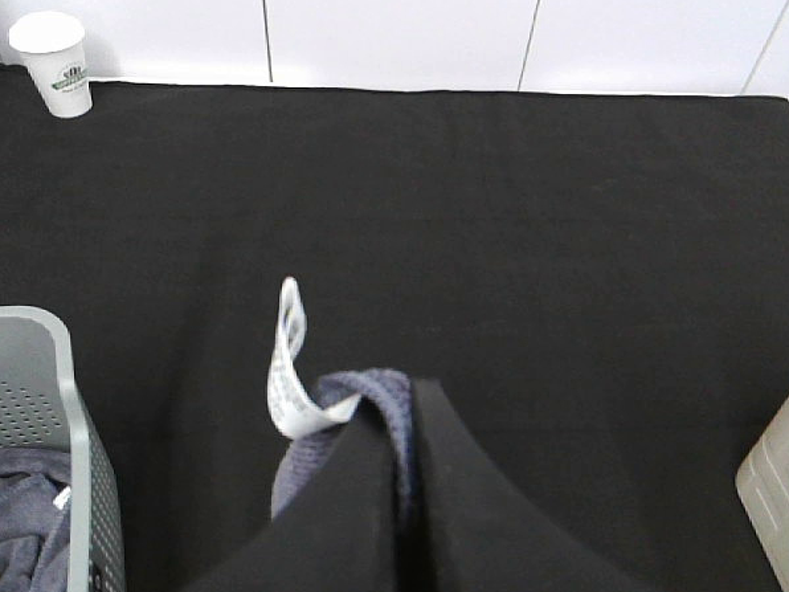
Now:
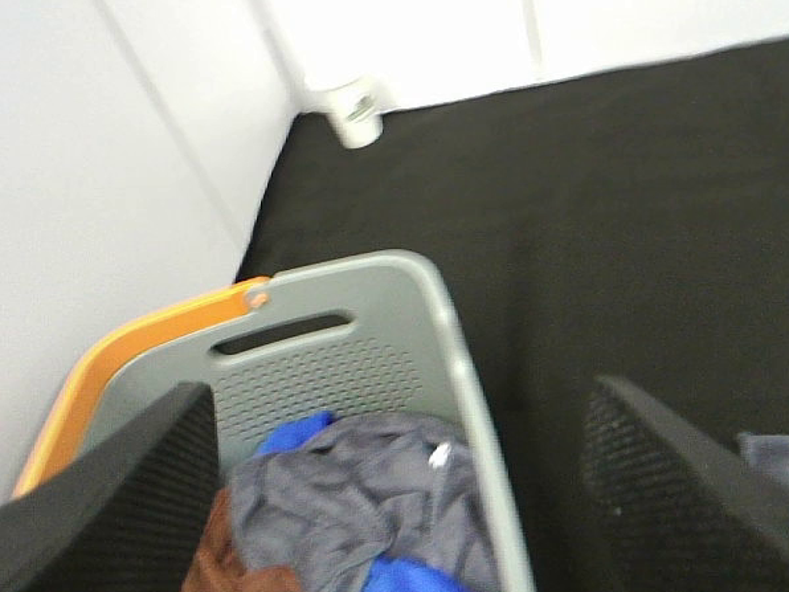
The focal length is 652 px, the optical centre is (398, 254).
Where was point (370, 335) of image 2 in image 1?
[1, 379]
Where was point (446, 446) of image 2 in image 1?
[68, 491]
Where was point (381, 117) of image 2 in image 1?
[98, 86]
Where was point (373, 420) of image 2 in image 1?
[3, 457]
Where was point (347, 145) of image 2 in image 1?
[52, 111]
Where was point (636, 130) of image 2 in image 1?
[339, 159]
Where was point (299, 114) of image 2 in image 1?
out of view
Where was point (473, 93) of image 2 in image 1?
[202, 79]
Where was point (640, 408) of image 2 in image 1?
on the gripper
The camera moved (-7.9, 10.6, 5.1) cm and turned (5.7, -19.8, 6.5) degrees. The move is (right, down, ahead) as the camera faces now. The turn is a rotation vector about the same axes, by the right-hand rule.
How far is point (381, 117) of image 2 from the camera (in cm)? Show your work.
Same point in image 1: (98, 86)
Lens distortion: small
Corrected for the turn = (98, 86) rotated by (-5.7, 19.8, -6.5) degrees = (333, 185)
Parallax in y = 185 − 117 = 68 px
Pixels from centre = 185 − 254 = -69 px
Depth = (focal length × move down − pixels from centre × move ahead) ÷ parallax = (652 × 10.6 − (-69) × 5.1) ÷ 68 = (6911.2 − (-351.9)) ÷ 68 = 7263.1 ÷ 68 = 106.8 cm
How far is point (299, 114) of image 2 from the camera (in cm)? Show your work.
Same point in image 1: out of view, so can't triangulate
Estimated depth ≈ 113.9 cm
